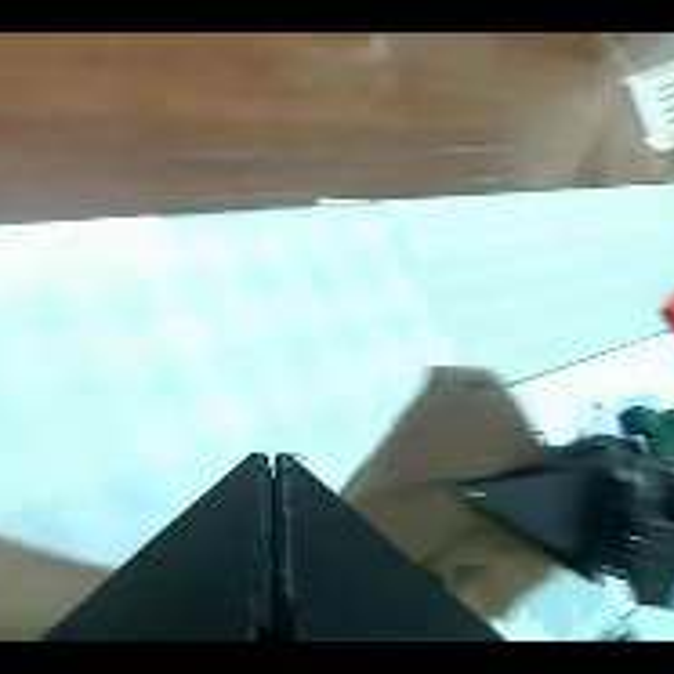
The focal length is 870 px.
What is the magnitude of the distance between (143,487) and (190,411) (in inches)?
3.21

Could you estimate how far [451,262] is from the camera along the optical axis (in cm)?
102.8

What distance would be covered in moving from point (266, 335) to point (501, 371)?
32.4cm

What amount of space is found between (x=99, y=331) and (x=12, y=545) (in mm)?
189

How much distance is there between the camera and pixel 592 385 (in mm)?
1094

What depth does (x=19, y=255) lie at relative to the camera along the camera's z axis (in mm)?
652

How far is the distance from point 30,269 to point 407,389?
38.5 centimetres

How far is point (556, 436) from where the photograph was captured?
988mm

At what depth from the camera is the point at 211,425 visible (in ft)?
2.275

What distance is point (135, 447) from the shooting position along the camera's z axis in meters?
0.640

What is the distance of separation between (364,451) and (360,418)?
0.033 m

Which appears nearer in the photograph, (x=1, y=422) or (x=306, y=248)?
(x=1, y=422)

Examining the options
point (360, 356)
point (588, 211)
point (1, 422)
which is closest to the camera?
point (1, 422)

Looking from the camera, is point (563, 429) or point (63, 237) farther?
point (563, 429)

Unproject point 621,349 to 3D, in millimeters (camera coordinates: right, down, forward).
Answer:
(379, 17, 1187)

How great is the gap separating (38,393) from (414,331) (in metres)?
0.429

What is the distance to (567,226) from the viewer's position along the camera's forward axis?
1.264 metres

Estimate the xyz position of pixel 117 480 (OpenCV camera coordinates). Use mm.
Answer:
(-158, 103, 617)

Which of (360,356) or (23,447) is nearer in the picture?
(23,447)

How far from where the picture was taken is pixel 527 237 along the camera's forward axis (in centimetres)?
117.4

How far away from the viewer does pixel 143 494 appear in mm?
625

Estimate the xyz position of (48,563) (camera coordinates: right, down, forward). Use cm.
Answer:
(-18.2, 14.4, 54.0)

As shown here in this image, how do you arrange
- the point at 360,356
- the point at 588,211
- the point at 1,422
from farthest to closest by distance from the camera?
the point at 588,211 → the point at 360,356 → the point at 1,422
